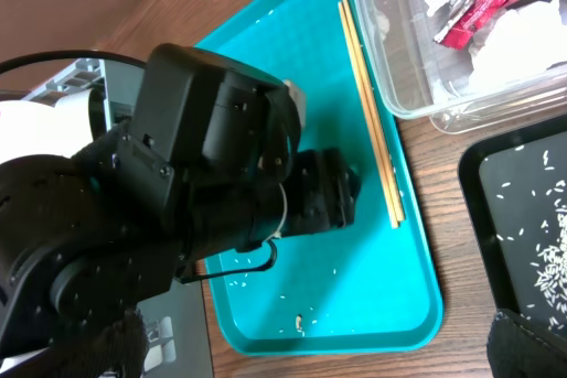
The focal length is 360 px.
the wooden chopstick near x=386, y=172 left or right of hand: right
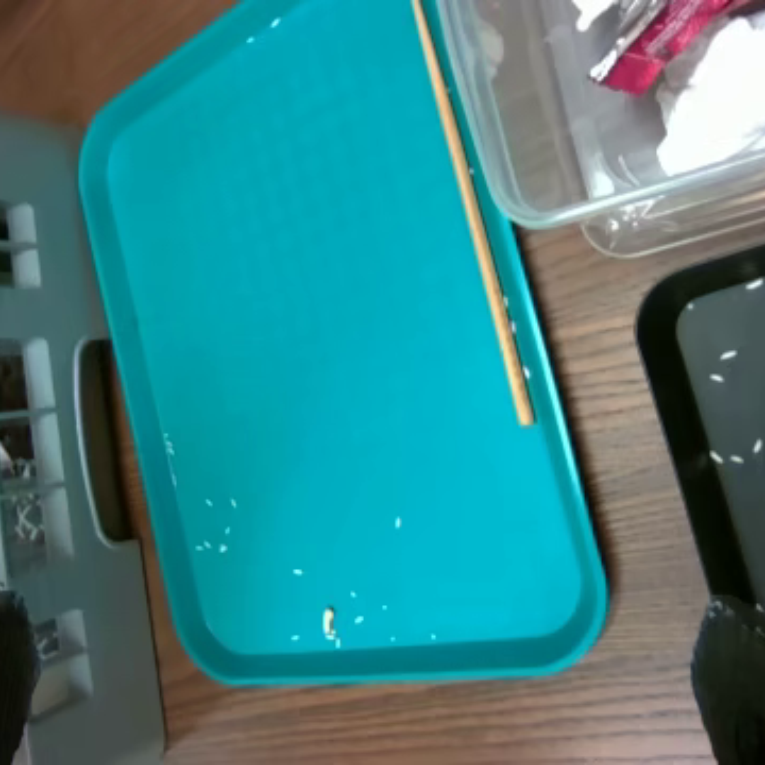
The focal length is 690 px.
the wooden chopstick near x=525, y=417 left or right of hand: right
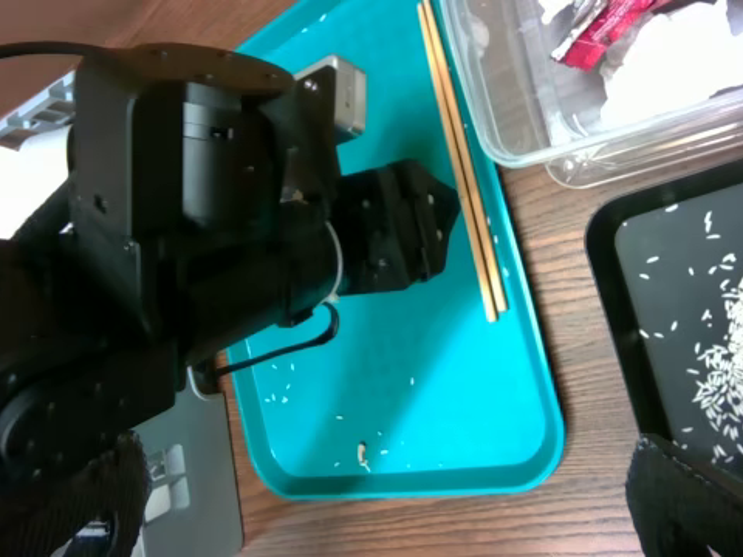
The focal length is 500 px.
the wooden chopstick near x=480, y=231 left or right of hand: right
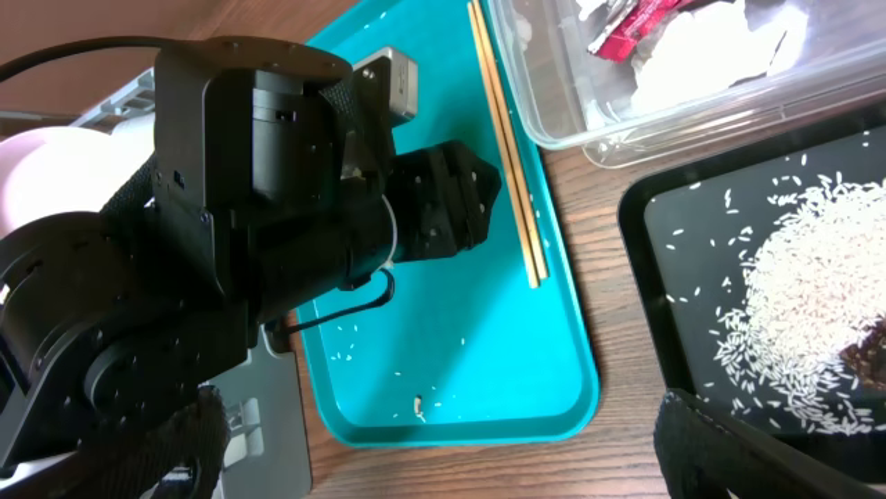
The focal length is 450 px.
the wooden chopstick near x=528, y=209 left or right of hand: right
